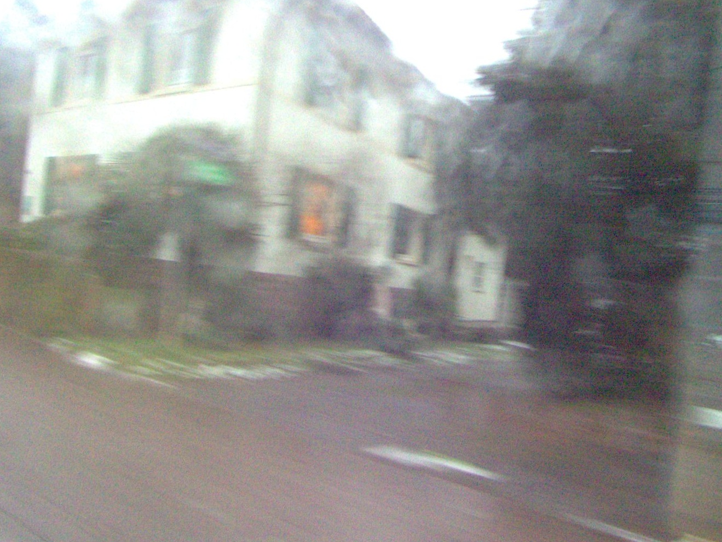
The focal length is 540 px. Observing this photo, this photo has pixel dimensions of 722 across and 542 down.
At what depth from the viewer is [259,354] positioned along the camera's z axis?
8015 mm

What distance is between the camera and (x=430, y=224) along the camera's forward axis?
17.0m

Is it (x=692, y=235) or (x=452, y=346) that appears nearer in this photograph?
(x=692, y=235)

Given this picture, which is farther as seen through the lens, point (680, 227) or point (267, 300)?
point (267, 300)

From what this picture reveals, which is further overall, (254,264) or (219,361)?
(254,264)

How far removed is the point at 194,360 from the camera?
6.83 metres

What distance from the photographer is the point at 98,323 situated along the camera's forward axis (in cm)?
866

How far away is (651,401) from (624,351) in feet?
2.31

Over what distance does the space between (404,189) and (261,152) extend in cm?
596

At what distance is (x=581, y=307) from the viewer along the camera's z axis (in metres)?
7.01

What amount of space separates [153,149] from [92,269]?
92.7 inches

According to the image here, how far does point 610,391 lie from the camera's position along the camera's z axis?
7.13 m

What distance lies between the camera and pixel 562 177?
552 centimetres

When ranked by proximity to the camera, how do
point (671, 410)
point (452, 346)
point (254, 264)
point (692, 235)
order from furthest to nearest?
1. point (452, 346)
2. point (254, 264)
3. point (671, 410)
4. point (692, 235)

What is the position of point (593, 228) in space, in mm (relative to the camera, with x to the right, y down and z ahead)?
(2350, -410, 5434)

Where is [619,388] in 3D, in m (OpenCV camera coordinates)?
(3.33, 1.46, 6.86)

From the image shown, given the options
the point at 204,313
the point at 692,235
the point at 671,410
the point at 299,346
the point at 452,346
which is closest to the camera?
the point at 692,235

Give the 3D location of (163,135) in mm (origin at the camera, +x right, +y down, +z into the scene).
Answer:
(-3740, -2469, 10375)

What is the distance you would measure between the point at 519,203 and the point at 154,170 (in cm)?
686

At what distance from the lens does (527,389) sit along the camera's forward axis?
940 centimetres

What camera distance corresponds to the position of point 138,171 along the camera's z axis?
8.63 m

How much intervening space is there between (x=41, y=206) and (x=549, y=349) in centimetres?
1434

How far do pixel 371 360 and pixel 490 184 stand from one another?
4114mm
